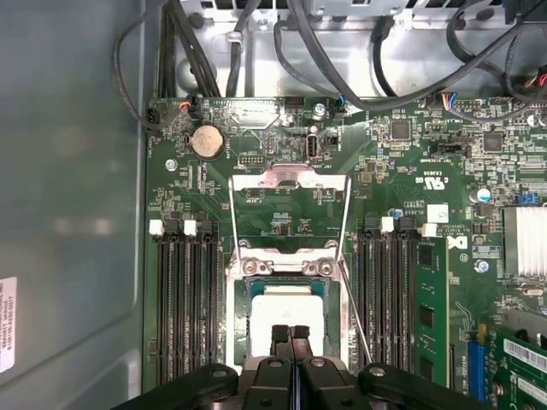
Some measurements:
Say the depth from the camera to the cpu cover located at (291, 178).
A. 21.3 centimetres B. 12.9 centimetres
A. 21.3 centimetres
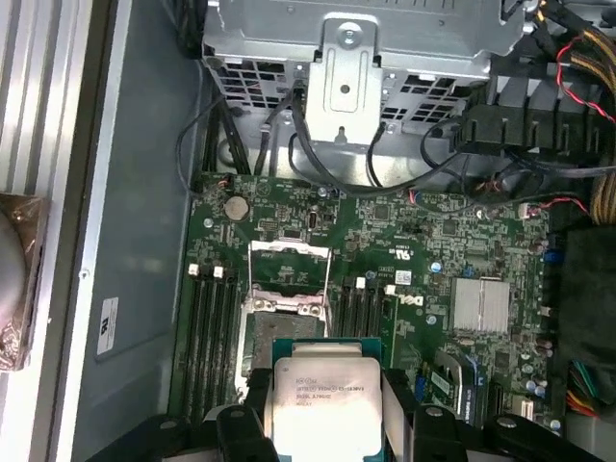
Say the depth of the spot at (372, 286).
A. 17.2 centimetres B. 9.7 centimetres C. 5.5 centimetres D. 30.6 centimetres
D. 30.6 centimetres
